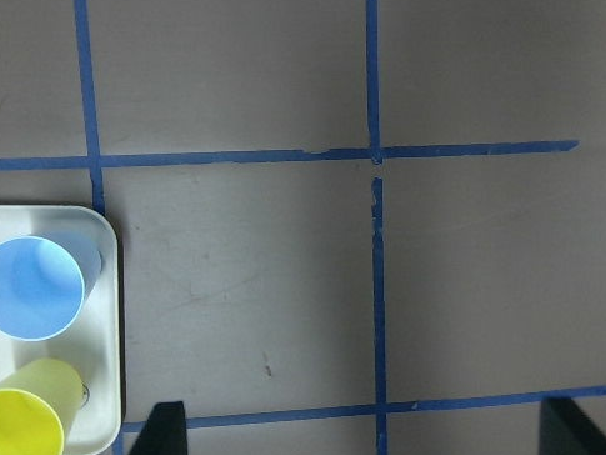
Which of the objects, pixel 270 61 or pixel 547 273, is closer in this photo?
pixel 270 61

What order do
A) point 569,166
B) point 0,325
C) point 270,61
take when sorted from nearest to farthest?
point 0,325, point 270,61, point 569,166

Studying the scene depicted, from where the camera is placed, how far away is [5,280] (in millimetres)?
456

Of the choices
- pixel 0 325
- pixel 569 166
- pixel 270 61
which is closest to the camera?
pixel 0 325

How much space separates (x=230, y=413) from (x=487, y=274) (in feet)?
0.885

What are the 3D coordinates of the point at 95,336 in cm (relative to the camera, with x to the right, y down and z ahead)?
(-18.3, 9.6, 52.0)

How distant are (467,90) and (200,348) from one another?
0.331m

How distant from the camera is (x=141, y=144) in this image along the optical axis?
49.4 centimetres

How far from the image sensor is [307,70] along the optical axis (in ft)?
1.614

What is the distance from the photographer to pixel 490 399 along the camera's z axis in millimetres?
558

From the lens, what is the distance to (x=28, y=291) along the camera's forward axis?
477 millimetres

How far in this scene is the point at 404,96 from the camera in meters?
0.501

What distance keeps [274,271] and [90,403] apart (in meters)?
0.202

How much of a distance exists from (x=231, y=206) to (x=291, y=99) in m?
0.107

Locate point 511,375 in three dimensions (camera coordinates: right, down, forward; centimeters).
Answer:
(19.9, 14.1, 55.5)

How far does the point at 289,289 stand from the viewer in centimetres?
52.5

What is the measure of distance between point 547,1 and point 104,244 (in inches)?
17.33

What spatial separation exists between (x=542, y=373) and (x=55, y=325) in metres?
0.437

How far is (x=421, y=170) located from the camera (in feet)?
1.687

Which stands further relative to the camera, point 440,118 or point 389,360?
point 389,360

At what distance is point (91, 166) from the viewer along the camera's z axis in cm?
49.5

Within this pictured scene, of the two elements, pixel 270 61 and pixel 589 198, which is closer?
pixel 270 61

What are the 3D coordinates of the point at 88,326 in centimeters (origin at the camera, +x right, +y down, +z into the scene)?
(-18.9, 8.7, 51.9)
